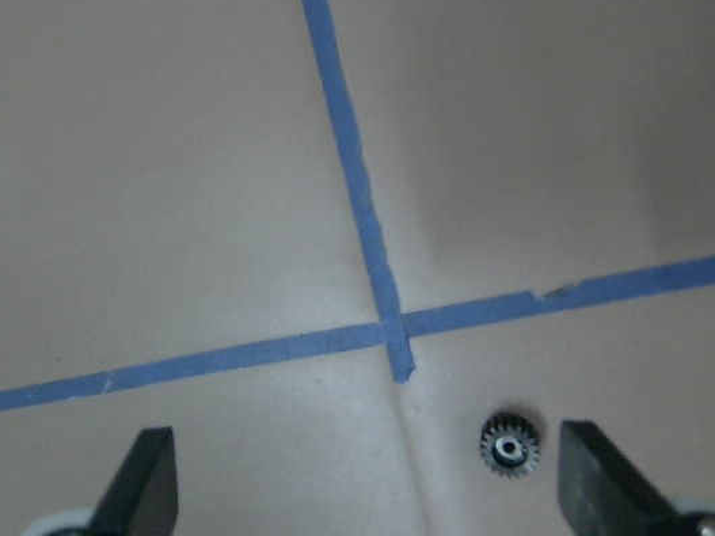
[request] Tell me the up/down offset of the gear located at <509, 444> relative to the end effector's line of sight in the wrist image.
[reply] Down 1.6 inches.
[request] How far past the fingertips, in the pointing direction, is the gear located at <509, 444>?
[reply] 3.0 inches.
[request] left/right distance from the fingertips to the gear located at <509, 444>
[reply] Right 2.4 inches.
